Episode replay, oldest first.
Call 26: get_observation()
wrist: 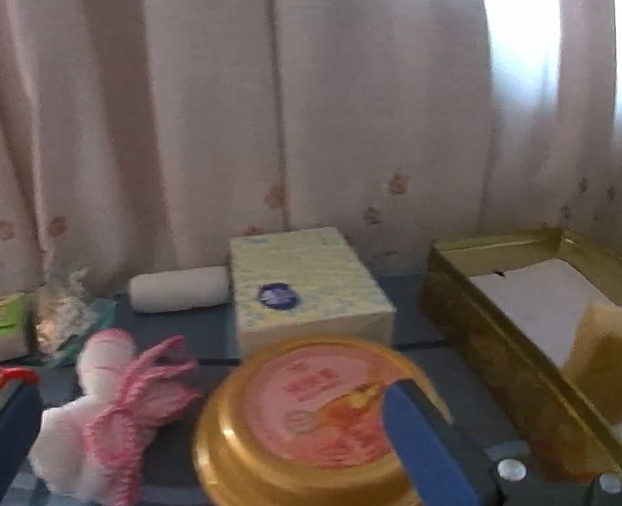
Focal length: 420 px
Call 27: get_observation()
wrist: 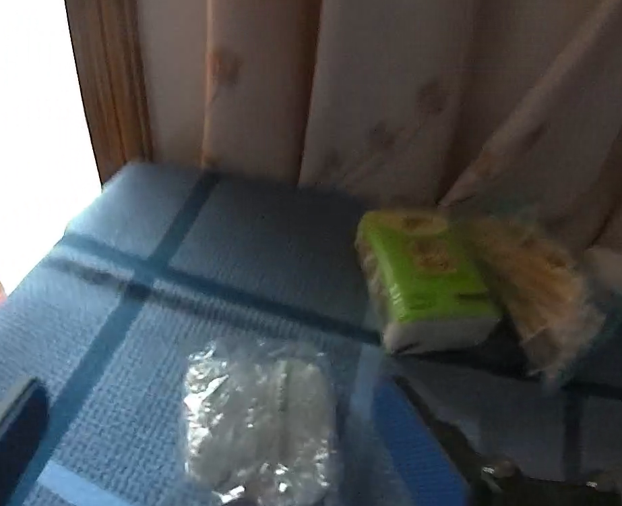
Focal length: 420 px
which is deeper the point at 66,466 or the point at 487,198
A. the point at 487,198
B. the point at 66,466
A
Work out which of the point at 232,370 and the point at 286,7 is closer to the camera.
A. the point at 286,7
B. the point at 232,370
B
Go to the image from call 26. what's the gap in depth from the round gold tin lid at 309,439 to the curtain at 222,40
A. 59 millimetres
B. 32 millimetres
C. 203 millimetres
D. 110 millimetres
D
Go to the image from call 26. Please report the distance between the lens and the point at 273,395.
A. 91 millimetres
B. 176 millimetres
B
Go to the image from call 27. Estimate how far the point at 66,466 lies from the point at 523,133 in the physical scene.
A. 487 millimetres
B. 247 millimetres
B
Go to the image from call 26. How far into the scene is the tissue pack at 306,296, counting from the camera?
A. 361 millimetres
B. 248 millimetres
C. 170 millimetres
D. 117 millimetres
B
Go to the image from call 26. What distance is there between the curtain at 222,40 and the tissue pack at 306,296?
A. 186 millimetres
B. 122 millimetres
A
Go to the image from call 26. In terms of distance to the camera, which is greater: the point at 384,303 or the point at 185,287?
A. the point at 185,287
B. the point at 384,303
A
